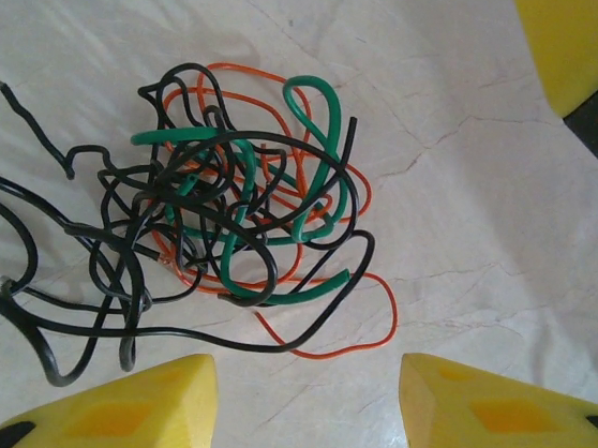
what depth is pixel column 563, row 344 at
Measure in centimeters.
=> I'd say 28.4 cm.
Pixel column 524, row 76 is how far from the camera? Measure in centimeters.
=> Around 23.4 cm.
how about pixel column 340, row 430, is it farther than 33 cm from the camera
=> No
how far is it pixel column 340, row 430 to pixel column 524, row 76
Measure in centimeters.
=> About 21.4 cm.
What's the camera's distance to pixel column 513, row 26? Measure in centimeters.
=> It's about 22.5 cm away.
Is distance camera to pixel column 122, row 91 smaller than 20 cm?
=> Yes
